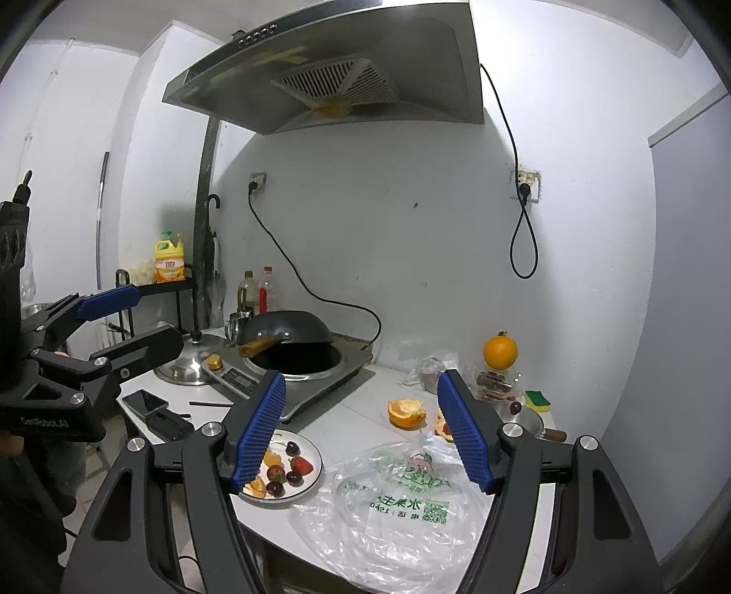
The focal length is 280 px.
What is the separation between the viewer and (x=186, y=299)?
1232 mm

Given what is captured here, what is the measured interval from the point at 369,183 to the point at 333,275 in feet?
1.121

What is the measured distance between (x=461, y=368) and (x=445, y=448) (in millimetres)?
360

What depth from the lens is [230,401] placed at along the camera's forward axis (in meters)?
0.624

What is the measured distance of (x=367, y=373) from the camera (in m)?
0.883

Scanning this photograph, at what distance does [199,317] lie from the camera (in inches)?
46.80

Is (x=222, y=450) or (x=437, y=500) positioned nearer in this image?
(x=222, y=450)

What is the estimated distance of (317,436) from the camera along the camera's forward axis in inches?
21.78

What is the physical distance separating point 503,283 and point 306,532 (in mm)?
777

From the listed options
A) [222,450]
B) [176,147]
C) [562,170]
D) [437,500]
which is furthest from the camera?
[176,147]

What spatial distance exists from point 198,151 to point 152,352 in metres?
1.466

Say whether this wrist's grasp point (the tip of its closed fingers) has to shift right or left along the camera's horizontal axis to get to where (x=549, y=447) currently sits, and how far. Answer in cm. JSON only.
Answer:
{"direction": "right", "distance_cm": 5.9}

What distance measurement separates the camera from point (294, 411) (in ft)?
1.737

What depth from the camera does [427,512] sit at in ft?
1.189

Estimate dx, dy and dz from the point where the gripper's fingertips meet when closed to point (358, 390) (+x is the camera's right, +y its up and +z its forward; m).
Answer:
(-0.009, -0.224, 0.640)

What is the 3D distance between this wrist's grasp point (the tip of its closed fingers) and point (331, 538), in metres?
0.362

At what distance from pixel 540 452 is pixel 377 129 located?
0.996 m

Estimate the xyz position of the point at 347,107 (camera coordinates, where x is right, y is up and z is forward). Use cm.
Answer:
(-4.1, 58.0, 70.9)

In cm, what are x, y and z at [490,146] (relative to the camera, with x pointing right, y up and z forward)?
(39.4, 46.4, 70.3)

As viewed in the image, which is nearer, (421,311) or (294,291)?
(421,311)

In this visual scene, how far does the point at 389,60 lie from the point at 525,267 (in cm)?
67.5

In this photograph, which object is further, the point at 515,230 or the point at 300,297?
the point at 300,297

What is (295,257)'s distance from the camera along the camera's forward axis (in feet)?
3.392

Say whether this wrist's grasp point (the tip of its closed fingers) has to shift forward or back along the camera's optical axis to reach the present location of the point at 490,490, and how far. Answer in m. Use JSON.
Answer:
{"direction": "back", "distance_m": 0.067}

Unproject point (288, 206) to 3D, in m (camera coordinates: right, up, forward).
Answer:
(-0.284, 0.357, 1.021)

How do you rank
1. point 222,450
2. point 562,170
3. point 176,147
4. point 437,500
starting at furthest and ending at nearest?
point 176,147 → point 562,170 → point 437,500 → point 222,450

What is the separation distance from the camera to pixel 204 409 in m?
0.568
